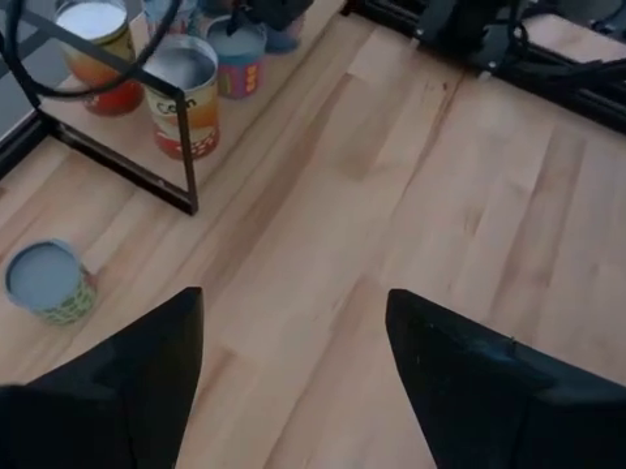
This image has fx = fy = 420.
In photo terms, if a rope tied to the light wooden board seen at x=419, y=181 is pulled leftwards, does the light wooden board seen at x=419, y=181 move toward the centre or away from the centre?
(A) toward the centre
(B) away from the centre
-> (A) toward the centre
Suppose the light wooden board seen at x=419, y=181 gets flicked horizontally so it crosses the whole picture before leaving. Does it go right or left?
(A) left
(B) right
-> (A) left
